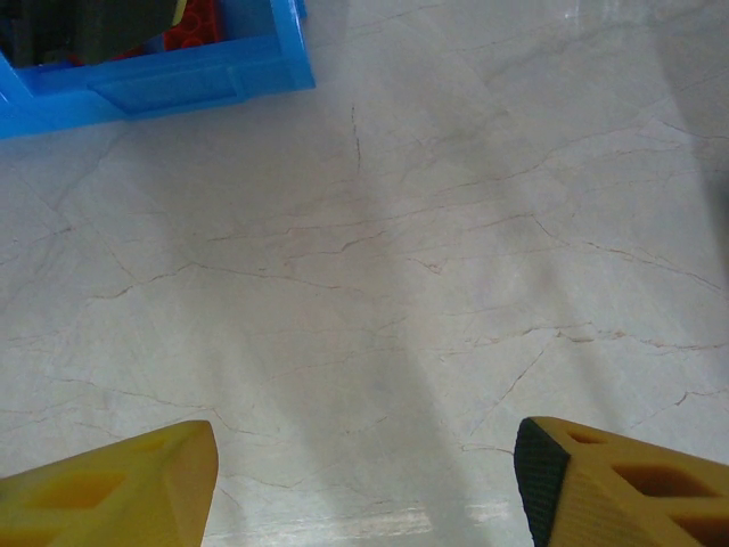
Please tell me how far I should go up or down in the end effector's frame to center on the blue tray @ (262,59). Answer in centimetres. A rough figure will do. up 7 centimetres
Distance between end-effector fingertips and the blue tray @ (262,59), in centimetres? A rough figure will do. roughly 20 centimetres
